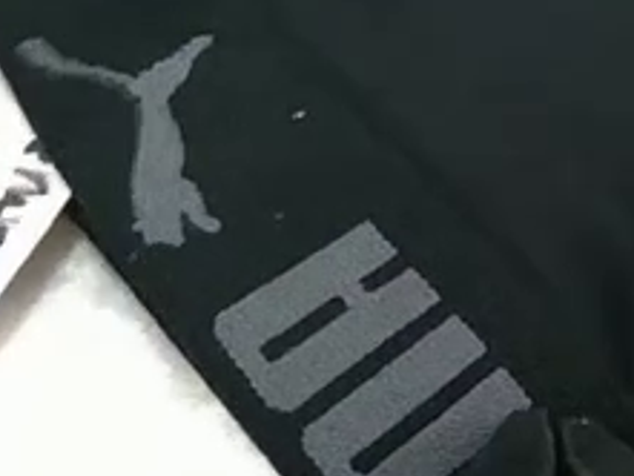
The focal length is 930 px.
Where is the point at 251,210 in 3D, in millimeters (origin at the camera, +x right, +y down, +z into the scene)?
(-8, -3, 128)

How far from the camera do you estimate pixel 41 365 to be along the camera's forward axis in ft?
0.412

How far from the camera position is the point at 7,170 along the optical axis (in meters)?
0.132

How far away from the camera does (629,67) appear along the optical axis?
138mm

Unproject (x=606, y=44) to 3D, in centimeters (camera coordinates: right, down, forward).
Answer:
(4.5, -3.0, 14.0)

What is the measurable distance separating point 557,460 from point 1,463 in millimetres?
71

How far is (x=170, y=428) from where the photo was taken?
0.121 m

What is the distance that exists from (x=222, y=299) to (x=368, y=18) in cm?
5.0

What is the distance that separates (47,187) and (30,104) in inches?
0.49

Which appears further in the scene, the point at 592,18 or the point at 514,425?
the point at 592,18

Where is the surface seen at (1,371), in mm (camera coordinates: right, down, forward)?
(-40, 17, 125)

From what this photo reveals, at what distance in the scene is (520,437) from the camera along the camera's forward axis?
0.097m

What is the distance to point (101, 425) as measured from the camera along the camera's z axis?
0.122 m

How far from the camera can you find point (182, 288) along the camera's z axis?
0.123m

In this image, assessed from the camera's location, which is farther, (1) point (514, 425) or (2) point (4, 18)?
(2) point (4, 18)

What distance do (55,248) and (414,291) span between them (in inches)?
1.91

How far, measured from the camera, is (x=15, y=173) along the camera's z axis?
13.2 centimetres

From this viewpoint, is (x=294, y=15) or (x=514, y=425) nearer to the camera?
(x=514, y=425)

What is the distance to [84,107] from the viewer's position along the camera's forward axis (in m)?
0.134

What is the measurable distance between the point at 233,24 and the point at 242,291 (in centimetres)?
4.3
